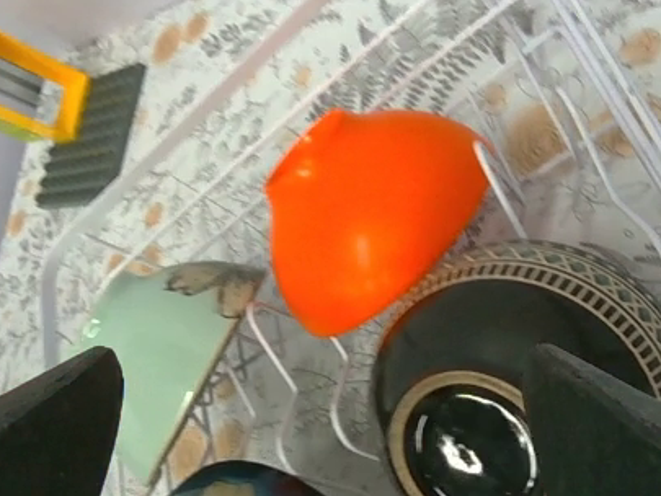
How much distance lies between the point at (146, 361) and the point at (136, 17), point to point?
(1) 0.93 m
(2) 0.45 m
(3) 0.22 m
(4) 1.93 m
2
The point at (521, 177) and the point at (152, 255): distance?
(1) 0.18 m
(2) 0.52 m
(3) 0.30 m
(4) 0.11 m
3
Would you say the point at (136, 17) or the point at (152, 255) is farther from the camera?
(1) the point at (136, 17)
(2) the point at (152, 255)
1
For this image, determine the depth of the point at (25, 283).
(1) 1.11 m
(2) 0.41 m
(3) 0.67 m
3
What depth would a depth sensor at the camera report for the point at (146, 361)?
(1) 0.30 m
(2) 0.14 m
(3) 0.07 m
1
